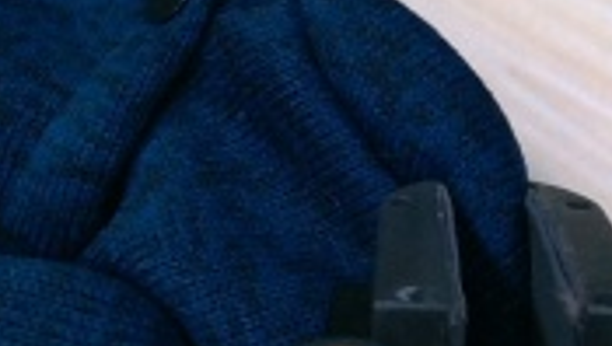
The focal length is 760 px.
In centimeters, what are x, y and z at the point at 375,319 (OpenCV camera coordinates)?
(0.7, 1.4, 7.3)

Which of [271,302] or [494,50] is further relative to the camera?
[494,50]

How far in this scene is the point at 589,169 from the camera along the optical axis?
0.730 feet

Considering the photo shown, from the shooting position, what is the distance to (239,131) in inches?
4.36

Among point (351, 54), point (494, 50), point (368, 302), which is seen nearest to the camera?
point (368, 302)

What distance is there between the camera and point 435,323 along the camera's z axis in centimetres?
7.2

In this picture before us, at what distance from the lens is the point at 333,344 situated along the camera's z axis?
71mm

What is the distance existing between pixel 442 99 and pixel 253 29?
0.029m

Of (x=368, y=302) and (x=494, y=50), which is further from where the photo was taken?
(x=494, y=50)

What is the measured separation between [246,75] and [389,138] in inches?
0.92

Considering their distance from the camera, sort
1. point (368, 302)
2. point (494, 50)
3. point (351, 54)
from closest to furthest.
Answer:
1. point (368, 302)
2. point (351, 54)
3. point (494, 50)

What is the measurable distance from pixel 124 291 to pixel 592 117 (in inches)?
7.03

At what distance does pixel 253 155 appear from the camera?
0.357ft

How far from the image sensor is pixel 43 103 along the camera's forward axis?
117 millimetres

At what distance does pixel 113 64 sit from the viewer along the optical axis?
4.49 inches

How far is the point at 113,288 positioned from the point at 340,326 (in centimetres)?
3.4

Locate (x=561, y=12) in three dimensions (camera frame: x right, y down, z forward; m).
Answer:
(0.089, -0.056, 0.256)

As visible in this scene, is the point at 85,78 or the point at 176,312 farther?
the point at 85,78

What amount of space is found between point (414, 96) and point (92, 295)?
0.157ft

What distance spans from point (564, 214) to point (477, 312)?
0.054 feet

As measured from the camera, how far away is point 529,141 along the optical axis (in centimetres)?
23.1

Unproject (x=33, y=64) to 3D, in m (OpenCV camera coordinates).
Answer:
(-0.040, -0.016, 0.121)

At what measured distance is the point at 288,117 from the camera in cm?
10.6
